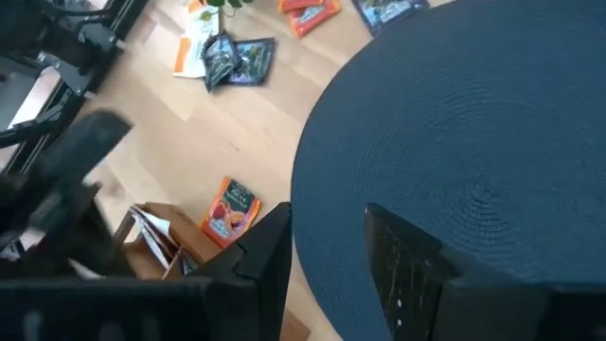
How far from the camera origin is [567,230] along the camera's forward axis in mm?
238

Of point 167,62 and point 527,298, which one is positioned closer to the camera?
point 527,298

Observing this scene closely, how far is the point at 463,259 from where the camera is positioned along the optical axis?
0.07 meters

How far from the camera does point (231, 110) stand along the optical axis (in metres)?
0.41

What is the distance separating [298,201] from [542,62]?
10.31 inches

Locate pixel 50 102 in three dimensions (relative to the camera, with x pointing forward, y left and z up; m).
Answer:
(0.571, 0.472, 0.126)

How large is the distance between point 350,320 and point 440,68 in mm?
262

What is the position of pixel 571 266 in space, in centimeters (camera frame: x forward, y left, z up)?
(23.2, -20.8, -7.5)

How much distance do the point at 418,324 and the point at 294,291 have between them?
0.28m

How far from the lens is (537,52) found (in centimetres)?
27.1

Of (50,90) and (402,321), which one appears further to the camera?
(50,90)

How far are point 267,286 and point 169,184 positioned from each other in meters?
0.41

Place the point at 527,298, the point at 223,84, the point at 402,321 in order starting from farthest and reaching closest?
the point at 223,84, the point at 402,321, the point at 527,298

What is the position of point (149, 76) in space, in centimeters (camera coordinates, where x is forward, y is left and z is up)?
(49.7, 24.8, 15.2)

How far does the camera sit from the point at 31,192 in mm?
164

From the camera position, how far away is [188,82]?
0.45m

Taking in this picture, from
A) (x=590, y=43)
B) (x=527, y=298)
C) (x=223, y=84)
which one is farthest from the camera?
(x=223, y=84)

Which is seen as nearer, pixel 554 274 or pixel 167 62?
pixel 554 274

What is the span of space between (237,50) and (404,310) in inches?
16.27

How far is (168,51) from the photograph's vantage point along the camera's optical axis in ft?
1.60

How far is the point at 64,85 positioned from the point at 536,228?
0.74 metres

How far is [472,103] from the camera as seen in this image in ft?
0.94

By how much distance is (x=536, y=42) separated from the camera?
0.895ft
